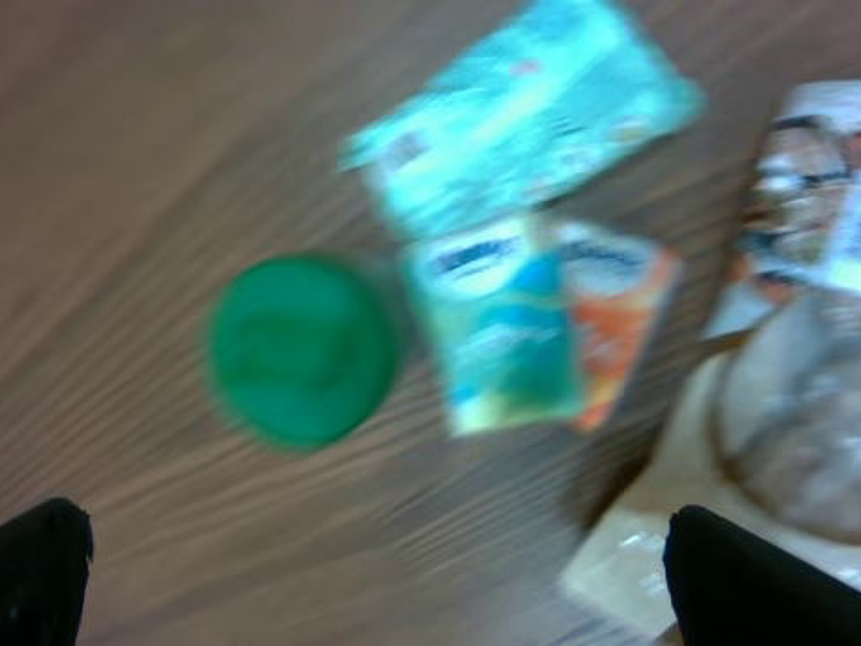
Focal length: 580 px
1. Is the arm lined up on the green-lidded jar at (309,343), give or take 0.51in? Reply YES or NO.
NO
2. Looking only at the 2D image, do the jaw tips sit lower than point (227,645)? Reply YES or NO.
NO.
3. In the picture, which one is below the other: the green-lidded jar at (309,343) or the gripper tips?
The gripper tips appear below the green-lidded jar at (309,343) in the picture.
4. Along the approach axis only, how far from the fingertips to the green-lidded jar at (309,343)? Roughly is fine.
4in more.
